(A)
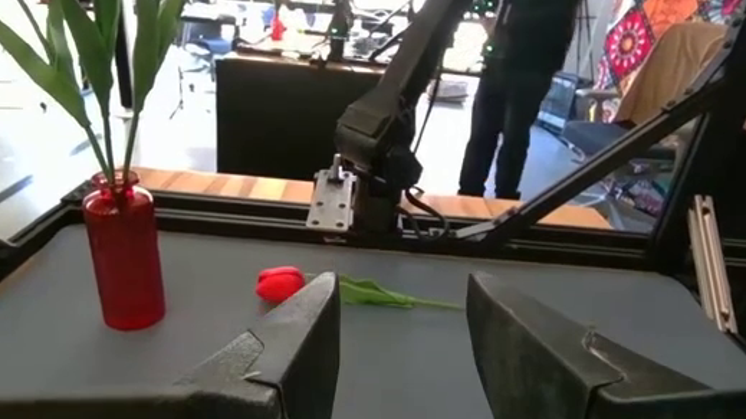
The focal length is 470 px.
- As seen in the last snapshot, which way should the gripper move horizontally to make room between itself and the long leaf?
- right
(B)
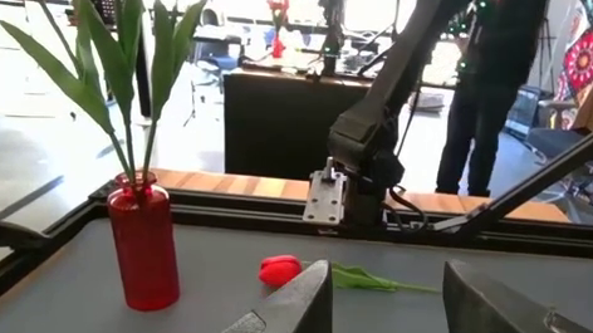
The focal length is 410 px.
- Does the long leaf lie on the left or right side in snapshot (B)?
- left
